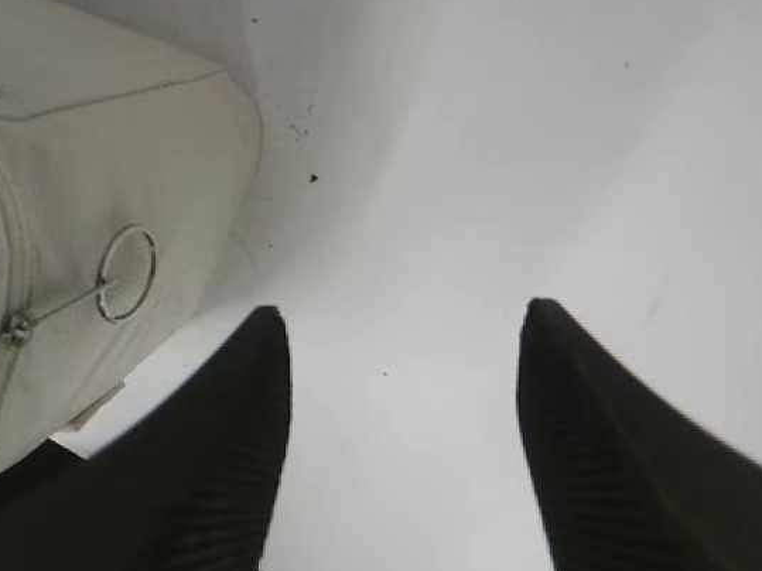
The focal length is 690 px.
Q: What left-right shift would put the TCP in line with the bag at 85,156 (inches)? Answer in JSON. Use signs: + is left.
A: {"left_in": 3.5}
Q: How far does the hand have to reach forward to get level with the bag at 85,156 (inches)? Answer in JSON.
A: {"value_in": 3.5}
